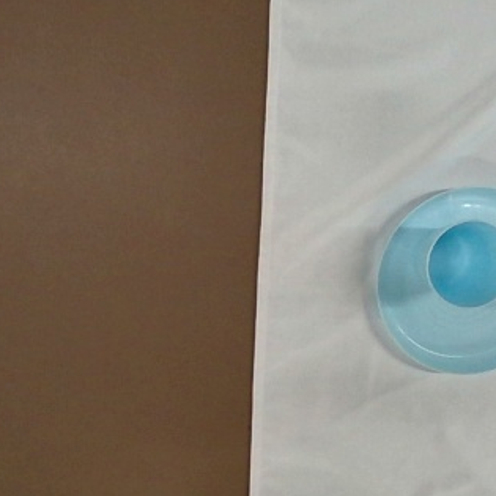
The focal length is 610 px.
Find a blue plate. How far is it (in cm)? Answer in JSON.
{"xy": [471, 266], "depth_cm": 59.8}
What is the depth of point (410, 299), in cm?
60.6
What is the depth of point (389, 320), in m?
0.61
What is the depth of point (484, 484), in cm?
64.9
